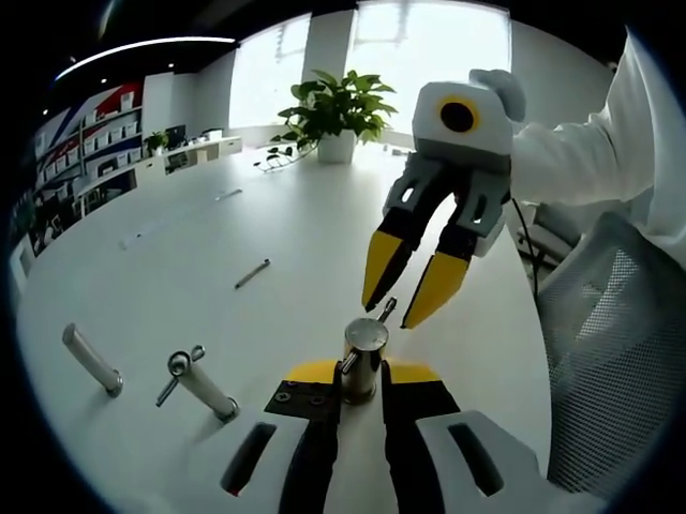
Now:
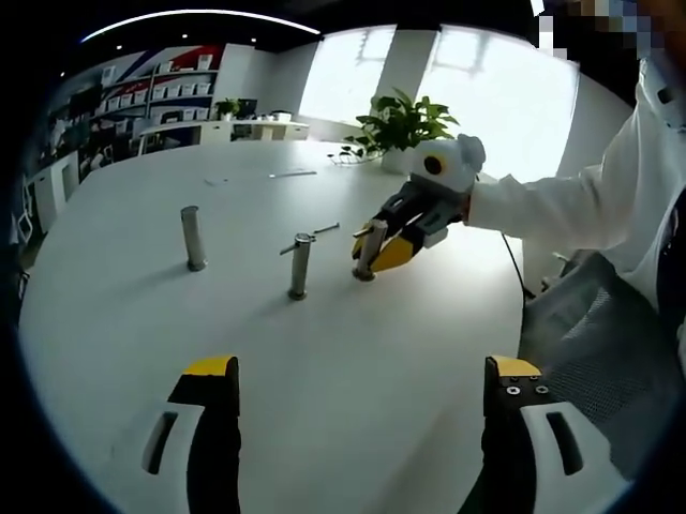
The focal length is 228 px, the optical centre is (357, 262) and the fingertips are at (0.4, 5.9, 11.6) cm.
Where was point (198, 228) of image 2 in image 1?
[88, 351]
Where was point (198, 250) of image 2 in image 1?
[103, 372]
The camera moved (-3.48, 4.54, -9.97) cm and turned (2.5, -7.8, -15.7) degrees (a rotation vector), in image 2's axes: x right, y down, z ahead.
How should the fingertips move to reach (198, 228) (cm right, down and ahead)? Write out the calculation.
Match in image 1: (88, 351)
Lens distortion: too large to triangulate
Estimated depth ≈ 18.1 cm
Right of the camera ≈ -15.6 cm
Down from the camera ≈ -3.3 cm
From the fingertips = (right, down, depth) − fingertips = (-15.6, -3.3, 18.1) − (0.4, 5.9, 11.6) = (-16.0, -9.2, 6.5) cm
If I closed now, would that point be between the fingertips? no
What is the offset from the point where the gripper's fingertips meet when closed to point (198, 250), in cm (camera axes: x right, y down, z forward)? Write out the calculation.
Match in image 1: (103, 372)
Lens distortion: too large to triangulate
Estimated depth ≈ 19.0 cm
Right of the camera ≈ -16.1 cm
Down from the camera ≈ -1.2 cm
From the fingertips = (right, down, depth) − fingertips = (-16.1, -1.2, 19.0) − (0.4, 5.9, 11.6) = (-16.5, -7.1, 7.4) cm
If I closed now, would that point be between the fingertips? no
